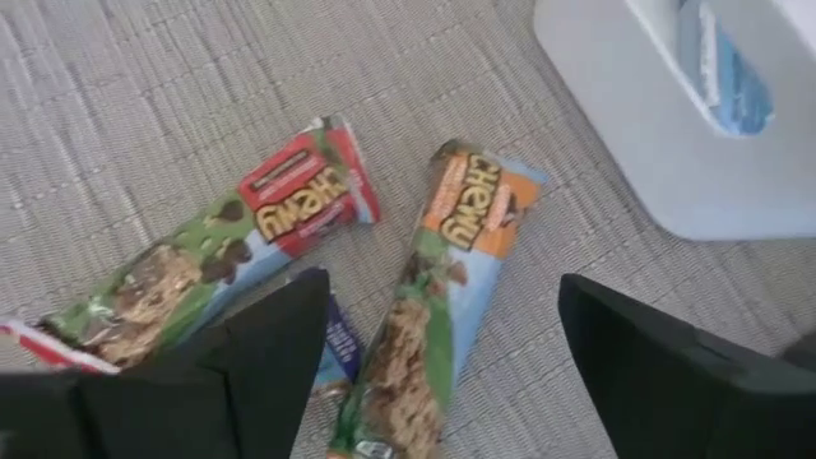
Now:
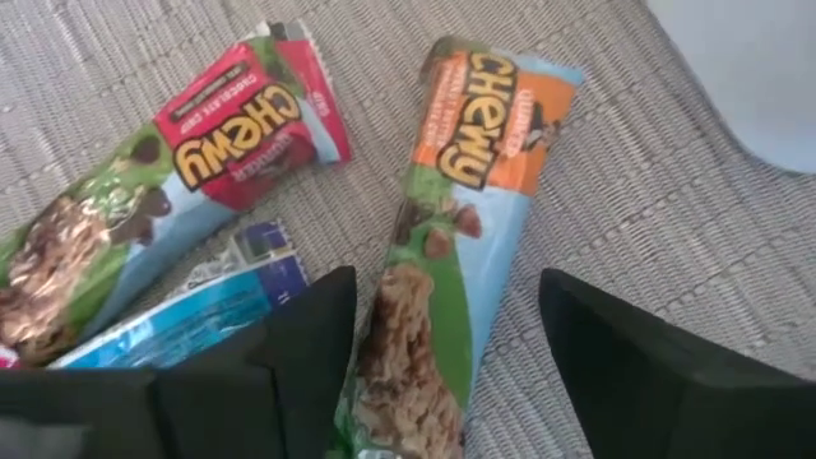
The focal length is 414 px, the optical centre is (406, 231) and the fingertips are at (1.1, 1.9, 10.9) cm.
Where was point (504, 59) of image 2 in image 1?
[492, 161]
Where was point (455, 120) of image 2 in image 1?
[455, 200]
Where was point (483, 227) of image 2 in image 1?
[469, 278]
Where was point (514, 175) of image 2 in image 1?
[493, 243]
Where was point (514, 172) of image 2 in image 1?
[493, 241]
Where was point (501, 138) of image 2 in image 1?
[486, 216]
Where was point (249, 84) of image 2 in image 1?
[312, 165]
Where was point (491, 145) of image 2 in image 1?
[479, 221]
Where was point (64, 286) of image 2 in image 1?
[161, 315]
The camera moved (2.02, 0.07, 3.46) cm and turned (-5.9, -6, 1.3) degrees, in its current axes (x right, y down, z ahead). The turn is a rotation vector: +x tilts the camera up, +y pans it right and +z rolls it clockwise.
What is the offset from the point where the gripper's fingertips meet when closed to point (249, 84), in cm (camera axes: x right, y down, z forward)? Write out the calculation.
Same point in image 1: (312, 165)
Lens distortion: small
With the camera's turn undone = (312, 165) rotated by (5.9, 6, -1.3) degrees = (353, 124)
Disparity in x = 353 - 249 = 104 px
Pixels from centre = 353 - 406 = -53 px
Depth = (focal length * move right - pixels from centre * move ahead) / disparity = (414 * 2.02 - (-53) * 3.46) / 104 = (836.28 - (-183.38)) / 104 = 1019.66 / 104 = 9.8 cm
Right of the camera = (x - centre x) * depth / focal length = (249 - 406) * 9.8 / 414 = -3.7 cm
Down from the camera = (y - centre y) * depth / focal length = (84 - 231) * 9.8 / 414 = -3.5 cm
From the fingertips = (right, down, depth) - fingertips = (-3.7, -3.5, 9.8) - (1.1, 1.9, 10.9) = (-4.8, -5.4, -1.1) cm
Is that point where the fingertips would close? no
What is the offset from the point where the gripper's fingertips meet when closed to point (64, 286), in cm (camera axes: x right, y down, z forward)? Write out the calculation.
Same point in image 1: (161, 315)
Lens distortion: small
With the camera's turn undone = (161, 315) rotated by (5.9, 6, -1.3) degrees = (221, 273)
Disparity in x = 221 - 64 = 157 px
Pixels from centre = 221 - 406 = -185 px
Depth = (focal length * move right - pixels from centre * move ahead) / disparity = (414 * 2.02 - (-185) * 3.46) / 157 = (836.28 - (-640.1)) / 157 = 1476.38 / 157 = 9.4 cm
Right of the camera = (x - centre x) * depth / focal length = (64 - 406) * 9.4 / 414 = -7.8 cm
Down from the camera = (y - centre y) * depth / focal length = (286 - 231) * 9.4 / 414 = 1.2 cm
From the fingertips = (right, down, depth) - fingertips = (-7.8, 1.2, 9.4) - (1.1, 1.9, 10.9) = (-8.9, -0.7, -1.5) cm
Is that point where the fingertips would close? no
